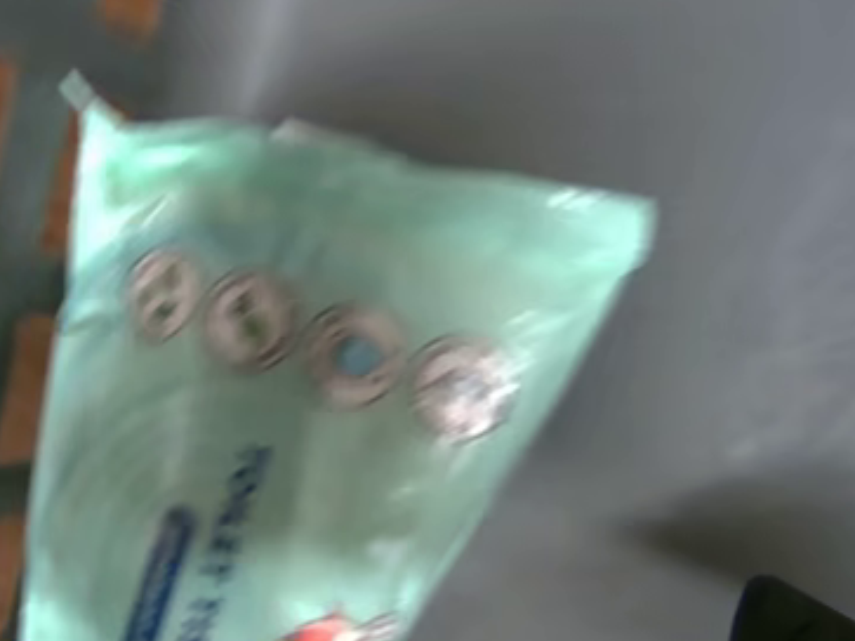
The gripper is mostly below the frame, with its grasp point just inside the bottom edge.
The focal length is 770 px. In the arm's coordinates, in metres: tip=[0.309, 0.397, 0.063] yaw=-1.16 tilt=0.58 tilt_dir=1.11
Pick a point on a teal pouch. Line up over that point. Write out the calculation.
Teal pouch: at (340, 300)
Spot straight below the gripper: (334, 613)
Offset right in the image ≈ 0.000 m
Offset up in the image ≈ 0.040 m
Image right, in the arm's axes = (cos(yaw), sin(yaw)) = (cos(-1.16), sin(-1.16)) = (0.399, -0.917)
Image up, in the arm's axes = (-sin(yaw), cos(yaw)) = (0.917, 0.399)
Move = offset right · image right + offset up · image up = 0.000 · (0.399, -0.917) + 0.040 · (0.917, 0.399) = (0.037, 0.016) m
Goal = tip + move = (0.309, 0.397) + (0.037, 0.016) = (0.346, 0.413) m
Distance to move = √(0.037² + 0.016²) = 0.040 m
Lined up to begin with (within 0.02 m)? 0.040 ≥ 0.02, so no
